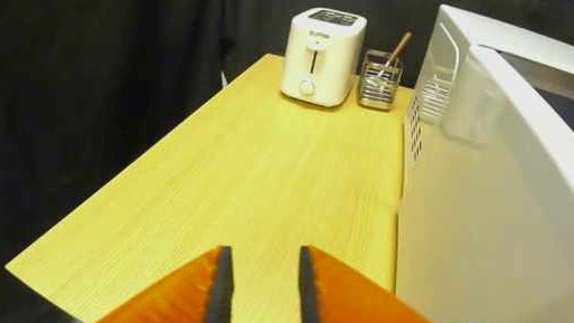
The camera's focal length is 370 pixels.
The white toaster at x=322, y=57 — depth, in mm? Depth: 570 mm.
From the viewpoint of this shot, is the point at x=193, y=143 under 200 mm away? No
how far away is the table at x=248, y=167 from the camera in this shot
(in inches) It's 18.1 in away.
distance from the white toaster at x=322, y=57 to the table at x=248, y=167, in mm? That's roughly 257 mm.
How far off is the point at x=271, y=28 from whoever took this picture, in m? Maybe 0.807 m.
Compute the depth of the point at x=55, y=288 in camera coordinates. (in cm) Roughly 25.1 cm from the viewpoint.
